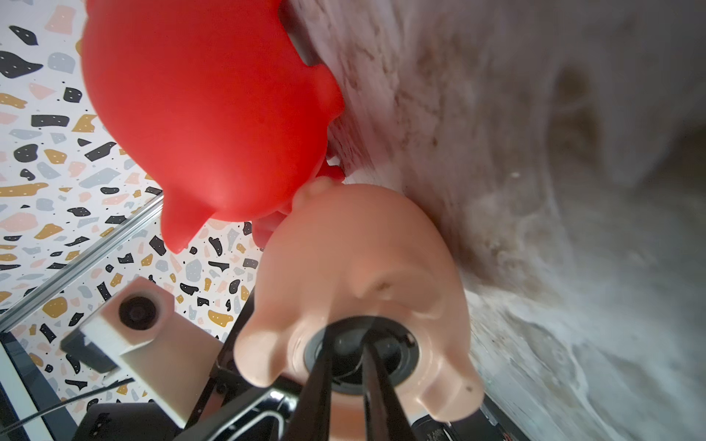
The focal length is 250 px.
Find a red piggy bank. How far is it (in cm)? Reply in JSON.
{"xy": [209, 100], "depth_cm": 10.0}
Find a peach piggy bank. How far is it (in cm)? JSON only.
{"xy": [356, 258], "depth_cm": 8.6}
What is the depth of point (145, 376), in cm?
14.3
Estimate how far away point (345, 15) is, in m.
0.08
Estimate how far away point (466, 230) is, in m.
0.10
